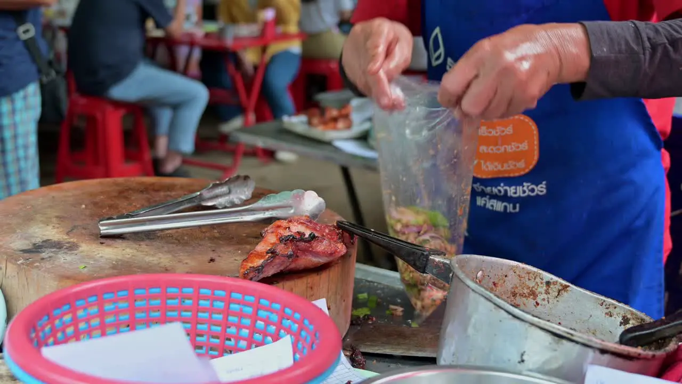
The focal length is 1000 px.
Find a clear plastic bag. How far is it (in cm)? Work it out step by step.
Position in the image: (425, 180)
Edges: (421, 81), (431, 311)
Span in the image = sqrt((431 - 421)^2 + (311 - 81)^2) = 230 px
Actual span ≈ 25.5 cm
Distance from the camera = focal length * actual span / span in the image = 1000 * 25.5 / 230 = 110.9 cm
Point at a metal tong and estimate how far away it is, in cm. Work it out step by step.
Position in the image: (220, 216)
Edges: (99, 230), (323, 201)
Span in the image = sqrt((323 - 99)^2 + (230 - 201)^2) = 226 px
Actual span ≈ 25.1 cm
Distance from the camera = focal length * actual span / span in the image = 1000 * 25.1 / 226 = 111.1 cm
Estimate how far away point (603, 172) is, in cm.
125.1
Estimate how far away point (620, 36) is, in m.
0.980
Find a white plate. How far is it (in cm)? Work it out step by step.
Position in the image: (332, 135)
Edges: (285, 128), (371, 117)
Span in the image = sqrt((371 - 285)^2 + (128 - 117)^2) = 87 px
Actual span ≈ 18.8 cm
Distance from the camera = focal length * actual span / span in the image = 1000 * 18.8 / 87 = 216.1 cm
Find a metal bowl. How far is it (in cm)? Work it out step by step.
Position in the image: (459, 376)
Edges: (363, 382), (567, 382)
Span in the image = 567 - 363 = 204 px
Actual span ≈ 16.4 cm
Distance from the camera = focal length * actual span / span in the image = 1000 * 16.4 / 204 = 80.4 cm
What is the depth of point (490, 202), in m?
1.328
